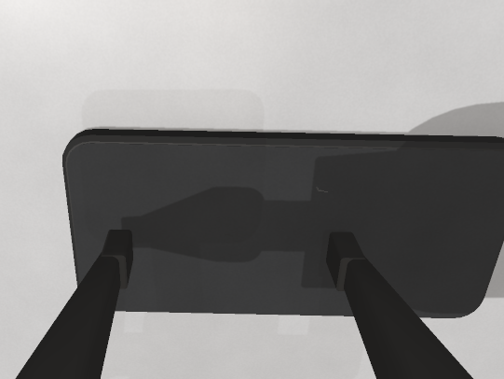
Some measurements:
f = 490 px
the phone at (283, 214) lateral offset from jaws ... 1.8 cm to the right
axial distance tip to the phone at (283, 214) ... 0.6 cm
